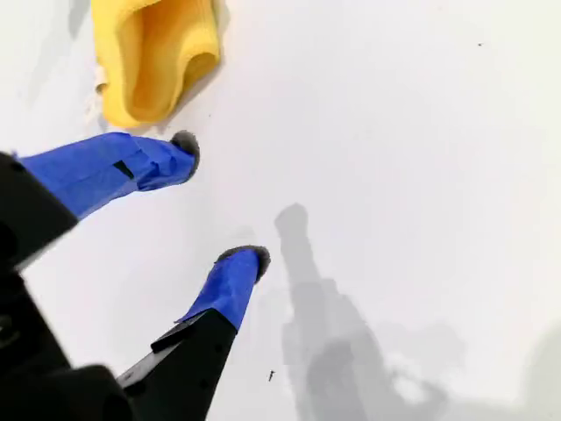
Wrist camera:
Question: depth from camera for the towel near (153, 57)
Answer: 22.3cm

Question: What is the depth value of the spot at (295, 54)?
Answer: 18.6cm

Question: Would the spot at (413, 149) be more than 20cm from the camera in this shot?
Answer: No

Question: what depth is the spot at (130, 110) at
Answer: 22.5cm

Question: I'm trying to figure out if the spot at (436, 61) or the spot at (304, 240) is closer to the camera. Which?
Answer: The spot at (436, 61)

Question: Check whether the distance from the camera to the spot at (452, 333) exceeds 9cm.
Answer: Yes

